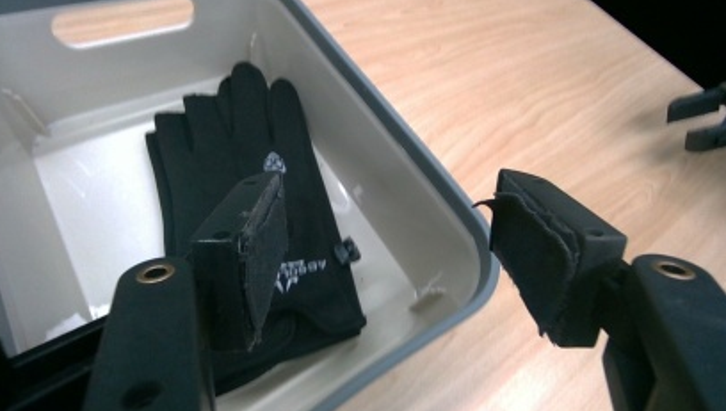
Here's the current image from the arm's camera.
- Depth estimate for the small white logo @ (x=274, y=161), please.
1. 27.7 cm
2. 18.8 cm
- 1. 27.7 cm
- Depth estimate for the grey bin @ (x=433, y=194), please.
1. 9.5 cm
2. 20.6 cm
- 2. 20.6 cm
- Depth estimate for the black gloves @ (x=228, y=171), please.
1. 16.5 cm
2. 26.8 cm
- 2. 26.8 cm
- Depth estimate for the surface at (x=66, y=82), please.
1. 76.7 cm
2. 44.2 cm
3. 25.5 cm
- 3. 25.5 cm
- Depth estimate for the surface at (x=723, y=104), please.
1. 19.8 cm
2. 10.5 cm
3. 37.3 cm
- 3. 37.3 cm
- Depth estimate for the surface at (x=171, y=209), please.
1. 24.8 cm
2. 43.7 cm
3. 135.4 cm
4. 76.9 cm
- 1. 24.8 cm
